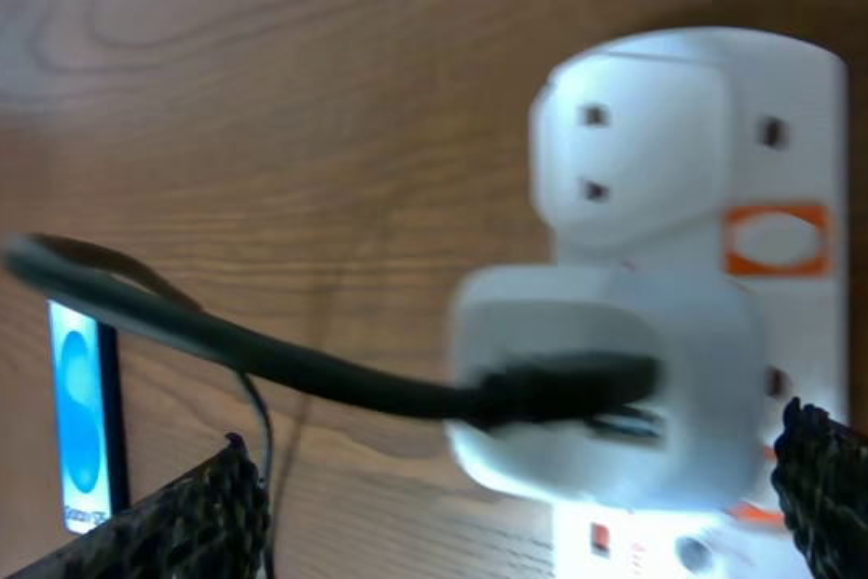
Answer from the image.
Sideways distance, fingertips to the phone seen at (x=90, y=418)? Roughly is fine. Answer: Lining my fingers up with the phone seen at (x=90, y=418) takes a sideways move of 26 cm to the left.
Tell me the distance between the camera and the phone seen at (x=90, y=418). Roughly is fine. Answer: The depth of the phone seen at (x=90, y=418) is 32 cm.
